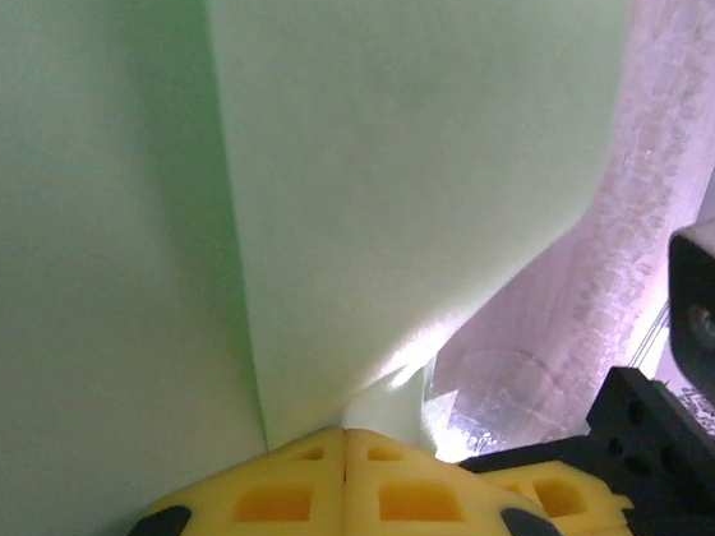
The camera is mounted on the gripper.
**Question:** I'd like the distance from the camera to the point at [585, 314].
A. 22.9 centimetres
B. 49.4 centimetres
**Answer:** A.

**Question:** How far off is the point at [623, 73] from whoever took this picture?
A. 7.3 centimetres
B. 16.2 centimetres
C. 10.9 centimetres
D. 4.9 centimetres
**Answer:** B.

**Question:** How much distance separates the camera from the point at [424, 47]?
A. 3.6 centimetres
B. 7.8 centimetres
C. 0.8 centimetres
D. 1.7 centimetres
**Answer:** B.

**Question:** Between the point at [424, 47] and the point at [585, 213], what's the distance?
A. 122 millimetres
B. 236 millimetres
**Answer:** A.

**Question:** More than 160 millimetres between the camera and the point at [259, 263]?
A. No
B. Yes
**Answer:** A.

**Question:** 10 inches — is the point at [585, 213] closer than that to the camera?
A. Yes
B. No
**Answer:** A.

